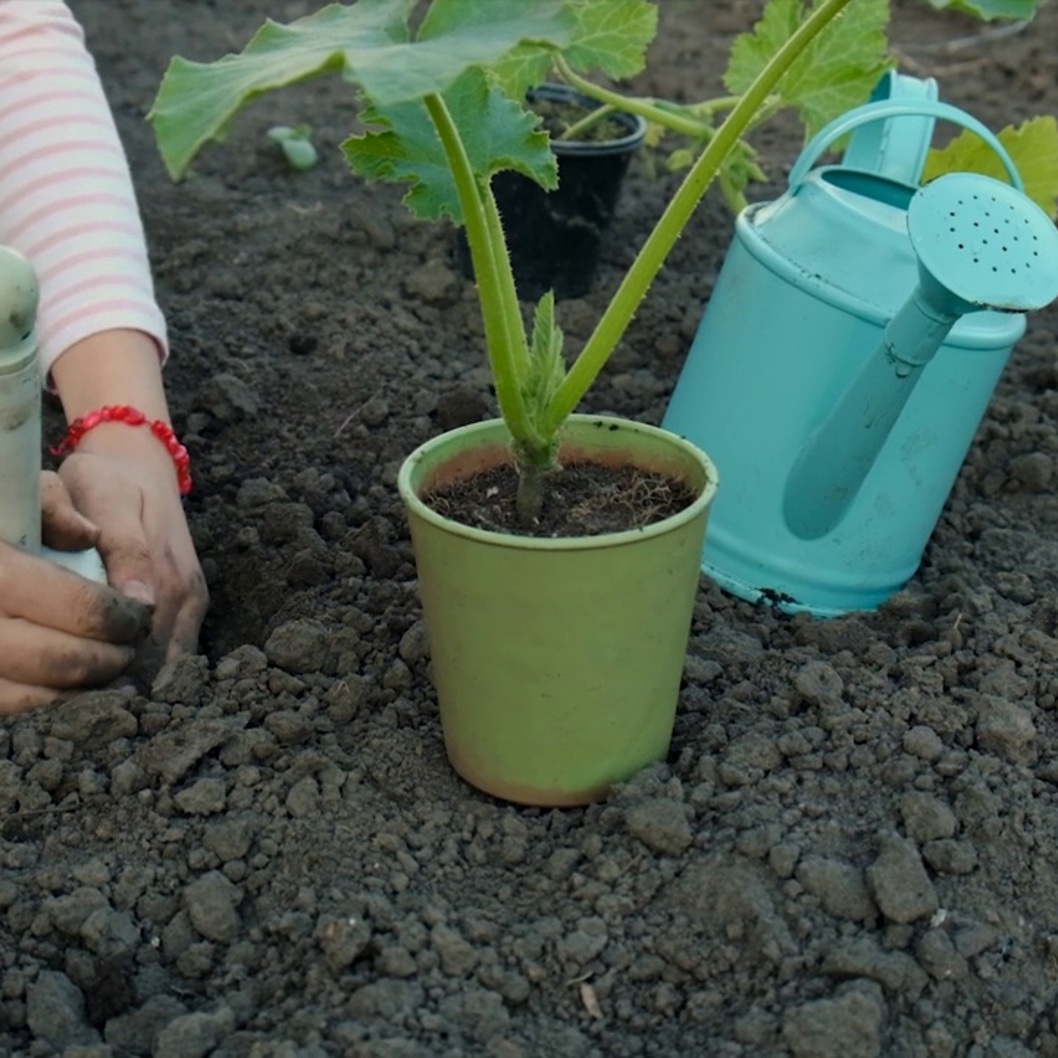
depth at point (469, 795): 103.5 centimeters
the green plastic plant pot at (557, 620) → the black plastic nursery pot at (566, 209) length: 48.5 centimeters
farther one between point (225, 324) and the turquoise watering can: Point (225, 324)
